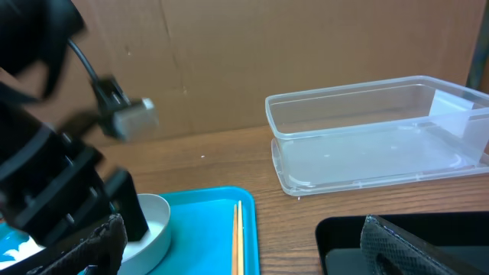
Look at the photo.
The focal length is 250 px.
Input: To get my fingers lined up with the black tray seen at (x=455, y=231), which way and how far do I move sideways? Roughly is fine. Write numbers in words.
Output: Right: two hundred twenty-two millimetres.
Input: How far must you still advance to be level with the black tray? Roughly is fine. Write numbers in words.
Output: One hundred twenty-two millimetres.
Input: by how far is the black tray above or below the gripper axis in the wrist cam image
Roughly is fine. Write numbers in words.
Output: Down: one hundred twenty-six millimetres.
